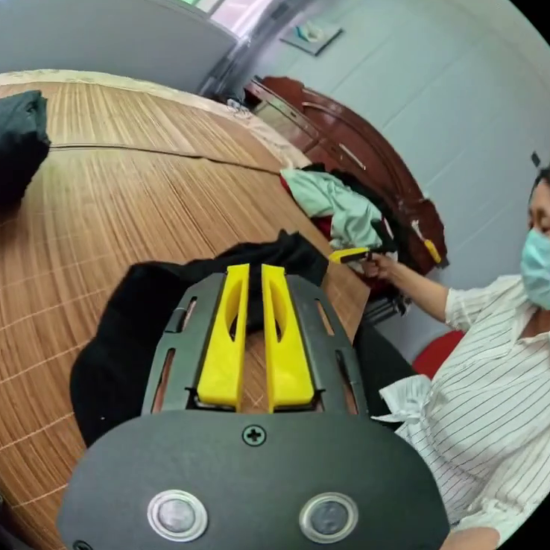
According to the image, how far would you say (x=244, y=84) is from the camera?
1.974 m

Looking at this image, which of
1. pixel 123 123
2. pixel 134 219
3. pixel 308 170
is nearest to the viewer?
pixel 134 219

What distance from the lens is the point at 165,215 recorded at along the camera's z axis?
435 millimetres

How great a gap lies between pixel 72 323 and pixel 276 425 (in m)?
0.328

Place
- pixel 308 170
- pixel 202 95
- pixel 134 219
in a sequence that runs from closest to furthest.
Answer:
pixel 134 219, pixel 308 170, pixel 202 95

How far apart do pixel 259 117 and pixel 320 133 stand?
2.233 ft

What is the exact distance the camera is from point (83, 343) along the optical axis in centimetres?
20.5

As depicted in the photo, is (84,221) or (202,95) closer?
(84,221)

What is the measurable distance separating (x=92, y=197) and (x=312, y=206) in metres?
0.910

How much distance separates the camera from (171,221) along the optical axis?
43.8cm

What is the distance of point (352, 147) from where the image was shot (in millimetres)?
1637

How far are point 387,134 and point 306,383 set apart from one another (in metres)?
2.248

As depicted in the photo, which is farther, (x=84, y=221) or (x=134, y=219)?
(x=134, y=219)

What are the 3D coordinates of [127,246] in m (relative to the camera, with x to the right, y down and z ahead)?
(-0.277, -0.054, 0.332)

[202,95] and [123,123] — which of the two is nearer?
[123,123]

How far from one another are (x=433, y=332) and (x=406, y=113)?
6.827 ft

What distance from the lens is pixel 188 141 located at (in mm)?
707

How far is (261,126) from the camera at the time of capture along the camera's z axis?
168.6 cm

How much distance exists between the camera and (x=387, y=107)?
4.726ft

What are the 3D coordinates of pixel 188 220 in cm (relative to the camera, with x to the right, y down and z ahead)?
(-21.2, -13.5, 47.8)

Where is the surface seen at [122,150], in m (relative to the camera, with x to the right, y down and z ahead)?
(-0.434, -0.364, 0.441)

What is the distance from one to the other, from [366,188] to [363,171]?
457mm

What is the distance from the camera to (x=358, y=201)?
103.0 centimetres
